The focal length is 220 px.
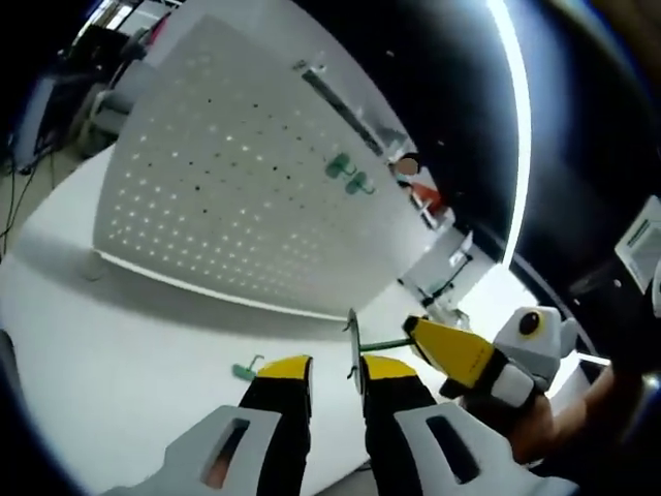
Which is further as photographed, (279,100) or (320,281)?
(320,281)

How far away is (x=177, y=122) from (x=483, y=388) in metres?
0.36

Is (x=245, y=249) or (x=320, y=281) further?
(x=320, y=281)

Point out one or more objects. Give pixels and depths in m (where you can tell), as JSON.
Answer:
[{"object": "white pegboard mounting plate", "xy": [238, 196], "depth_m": 0.278}, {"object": "loose green hook", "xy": [246, 370], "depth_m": 0.288}, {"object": "round white table", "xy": [113, 341]}]

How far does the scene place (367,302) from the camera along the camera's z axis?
26.23 inches

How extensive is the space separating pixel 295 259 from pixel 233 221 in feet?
0.48

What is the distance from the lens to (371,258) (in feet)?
1.71

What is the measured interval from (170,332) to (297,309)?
0.32 m

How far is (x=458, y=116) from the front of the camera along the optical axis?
2.09m

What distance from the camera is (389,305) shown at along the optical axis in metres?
1.17

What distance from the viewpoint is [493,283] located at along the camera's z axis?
4162mm

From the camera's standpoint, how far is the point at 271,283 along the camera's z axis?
417 mm

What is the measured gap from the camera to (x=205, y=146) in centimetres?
21.2

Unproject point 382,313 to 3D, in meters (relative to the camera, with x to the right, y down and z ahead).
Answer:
(0.228, 0.283, 0.981)

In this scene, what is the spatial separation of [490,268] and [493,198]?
2.09 meters

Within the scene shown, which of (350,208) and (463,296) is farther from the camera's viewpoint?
(463,296)

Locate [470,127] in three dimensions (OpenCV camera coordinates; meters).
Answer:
(1.782, -1.629, 2.109)

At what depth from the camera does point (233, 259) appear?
13.45 inches
